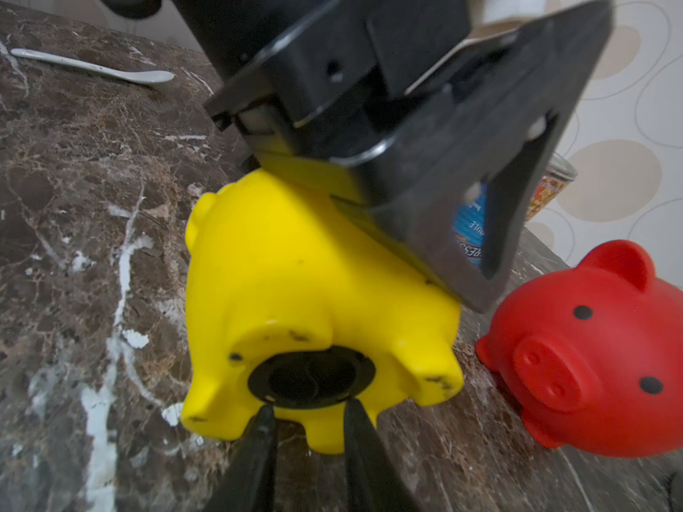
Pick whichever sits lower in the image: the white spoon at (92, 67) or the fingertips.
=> the fingertips
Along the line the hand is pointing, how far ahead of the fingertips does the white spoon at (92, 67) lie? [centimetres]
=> 25.4 cm
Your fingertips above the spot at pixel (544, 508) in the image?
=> yes
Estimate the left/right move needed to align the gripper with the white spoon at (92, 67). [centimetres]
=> 20.9 cm left
